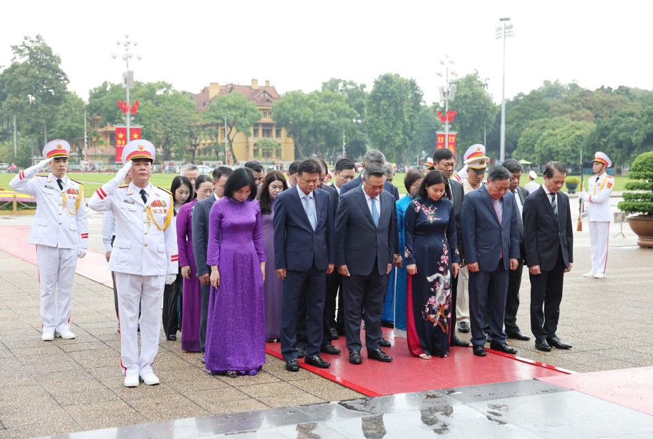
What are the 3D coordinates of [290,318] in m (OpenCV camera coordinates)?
(-0.31, 0.86, 5.63)

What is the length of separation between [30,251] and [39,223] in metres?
8.02

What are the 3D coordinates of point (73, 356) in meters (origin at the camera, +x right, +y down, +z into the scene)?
(-2.25, 1.22, 5.79)

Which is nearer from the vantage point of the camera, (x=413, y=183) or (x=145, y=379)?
(x=145, y=379)

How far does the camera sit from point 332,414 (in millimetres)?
4227

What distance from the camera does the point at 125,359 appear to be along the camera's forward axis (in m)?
5.00

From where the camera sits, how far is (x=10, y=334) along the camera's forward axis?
6570 mm

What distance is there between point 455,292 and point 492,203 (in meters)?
0.95

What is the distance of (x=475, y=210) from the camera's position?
242 inches

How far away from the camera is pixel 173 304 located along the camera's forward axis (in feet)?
21.5

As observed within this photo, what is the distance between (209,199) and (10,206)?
21.5m

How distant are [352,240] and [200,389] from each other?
1802mm

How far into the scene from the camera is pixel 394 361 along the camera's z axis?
18.9ft

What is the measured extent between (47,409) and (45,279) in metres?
2.39

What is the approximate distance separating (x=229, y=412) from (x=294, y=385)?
0.79 m

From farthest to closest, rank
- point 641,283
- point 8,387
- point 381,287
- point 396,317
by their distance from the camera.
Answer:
point 641,283, point 396,317, point 381,287, point 8,387

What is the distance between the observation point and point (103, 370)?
17.6 feet

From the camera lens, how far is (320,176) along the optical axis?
20.3 ft

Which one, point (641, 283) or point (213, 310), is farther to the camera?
point (641, 283)

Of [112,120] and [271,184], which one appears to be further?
[112,120]

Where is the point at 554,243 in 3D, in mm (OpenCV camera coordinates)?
(2199, 233, 6270)

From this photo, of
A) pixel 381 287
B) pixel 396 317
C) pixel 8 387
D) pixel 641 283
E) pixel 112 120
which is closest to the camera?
pixel 8 387

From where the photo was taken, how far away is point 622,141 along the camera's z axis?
65.6 meters
